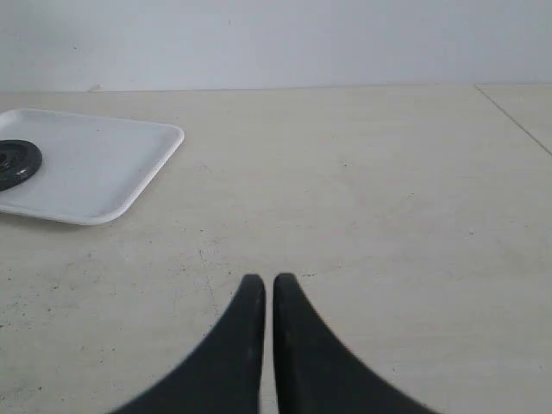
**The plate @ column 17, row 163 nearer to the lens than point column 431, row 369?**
No.

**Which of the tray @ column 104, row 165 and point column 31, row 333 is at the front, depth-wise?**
I'd say point column 31, row 333.

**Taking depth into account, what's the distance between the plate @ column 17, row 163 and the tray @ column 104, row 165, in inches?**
Straight line: 3.4 inches.

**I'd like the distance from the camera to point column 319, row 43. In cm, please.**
Roughly 63.3 centimetres.

